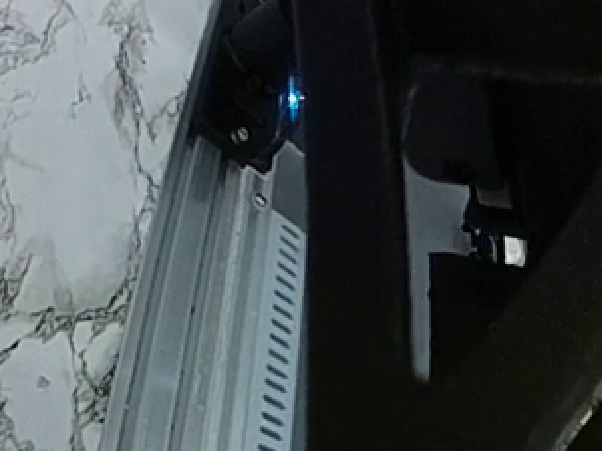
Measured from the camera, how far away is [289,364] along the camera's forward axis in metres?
0.416

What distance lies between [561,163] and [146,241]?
28.5 centimetres

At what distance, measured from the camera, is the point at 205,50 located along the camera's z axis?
48.1 cm

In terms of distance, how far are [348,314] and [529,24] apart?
40 millimetres

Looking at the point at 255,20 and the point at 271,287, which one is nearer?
the point at 271,287

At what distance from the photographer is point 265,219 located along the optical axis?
0.457 m

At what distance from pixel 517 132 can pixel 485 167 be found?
1.2 cm

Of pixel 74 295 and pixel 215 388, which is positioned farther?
pixel 215 388

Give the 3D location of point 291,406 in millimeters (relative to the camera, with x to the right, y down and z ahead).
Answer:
(-6, 111, 403)

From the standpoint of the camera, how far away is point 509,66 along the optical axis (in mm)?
77

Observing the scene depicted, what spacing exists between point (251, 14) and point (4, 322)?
0.955 feet

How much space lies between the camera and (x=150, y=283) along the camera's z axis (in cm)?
35.3

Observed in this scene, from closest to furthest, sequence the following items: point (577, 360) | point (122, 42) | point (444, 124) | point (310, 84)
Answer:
point (577, 360) < point (310, 84) < point (444, 124) < point (122, 42)

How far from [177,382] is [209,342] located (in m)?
0.036

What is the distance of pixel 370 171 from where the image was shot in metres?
0.067

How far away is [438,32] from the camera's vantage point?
0.079 m

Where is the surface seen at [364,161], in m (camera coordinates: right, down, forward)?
(0.006, -0.006, 0.068)

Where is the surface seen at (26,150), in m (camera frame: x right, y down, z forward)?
(-0.140, -0.041, 0.324)

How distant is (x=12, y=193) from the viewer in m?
0.307

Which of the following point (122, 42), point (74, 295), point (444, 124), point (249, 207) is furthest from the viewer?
point (249, 207)

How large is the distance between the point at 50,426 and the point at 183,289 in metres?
0.120

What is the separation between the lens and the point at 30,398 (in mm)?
272

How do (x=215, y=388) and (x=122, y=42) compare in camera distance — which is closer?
(x=215, y=388)
